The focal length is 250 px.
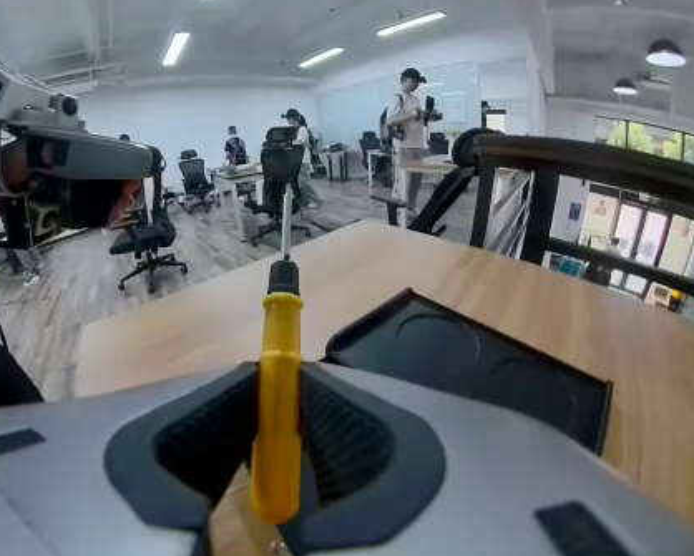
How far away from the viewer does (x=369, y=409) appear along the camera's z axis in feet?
0.236

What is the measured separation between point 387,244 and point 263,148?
1.833m

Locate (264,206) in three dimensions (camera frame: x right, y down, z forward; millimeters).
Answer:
(-787, -695, 2278)

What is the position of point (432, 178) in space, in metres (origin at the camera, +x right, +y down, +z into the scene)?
(1.713, -1.851, 4.671)

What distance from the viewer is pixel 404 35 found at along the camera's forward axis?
12.060 ft

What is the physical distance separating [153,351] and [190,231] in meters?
3.424

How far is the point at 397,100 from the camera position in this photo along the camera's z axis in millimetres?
2322

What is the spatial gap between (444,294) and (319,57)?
5691mm

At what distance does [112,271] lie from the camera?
1.954 m

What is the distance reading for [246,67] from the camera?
386.1 centimetres

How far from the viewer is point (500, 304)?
42.2 centimetres

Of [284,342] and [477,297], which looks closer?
[284,342]

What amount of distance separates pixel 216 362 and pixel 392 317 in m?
0.236

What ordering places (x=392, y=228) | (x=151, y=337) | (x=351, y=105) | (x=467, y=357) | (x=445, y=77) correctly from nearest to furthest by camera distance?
(x=467, y=357)
(x=151, y=337)
(x=392, y=228)
(x=445, y=77)
(x=351, y=105)

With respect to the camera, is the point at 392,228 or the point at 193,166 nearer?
the point at 392,228

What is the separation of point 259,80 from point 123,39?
2.923 m

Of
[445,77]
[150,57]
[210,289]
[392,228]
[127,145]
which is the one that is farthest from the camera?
[445,77]

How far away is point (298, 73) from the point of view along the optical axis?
4709mm

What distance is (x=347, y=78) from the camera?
4704 millimetres

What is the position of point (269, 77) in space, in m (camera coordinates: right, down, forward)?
(-1.481, -4.448, 4.284)

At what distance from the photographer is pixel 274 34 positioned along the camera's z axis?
3.421 m

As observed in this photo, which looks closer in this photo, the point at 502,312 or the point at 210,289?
the point at 502,312

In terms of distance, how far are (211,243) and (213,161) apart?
8.513ft
